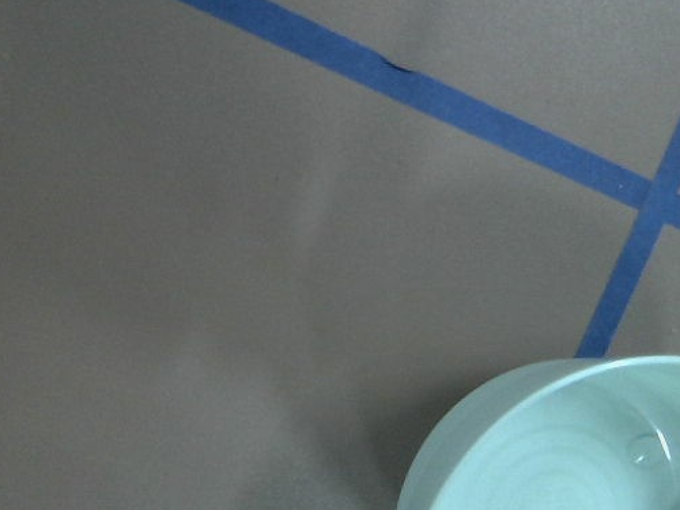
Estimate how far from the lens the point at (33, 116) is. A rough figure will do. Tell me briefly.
Looks like 0.17 m.
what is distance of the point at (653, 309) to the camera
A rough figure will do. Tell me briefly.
Depth: 0.20 m.
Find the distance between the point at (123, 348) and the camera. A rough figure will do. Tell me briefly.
Approximately 0.18 m.
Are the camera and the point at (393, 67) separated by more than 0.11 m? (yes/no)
yes
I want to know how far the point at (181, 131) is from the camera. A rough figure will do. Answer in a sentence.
The point at (181, 131) sits about 0.17 m away.
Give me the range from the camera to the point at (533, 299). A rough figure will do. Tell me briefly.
Depth: 0.19 m.
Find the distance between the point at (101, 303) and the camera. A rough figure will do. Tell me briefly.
About 0.18 m.
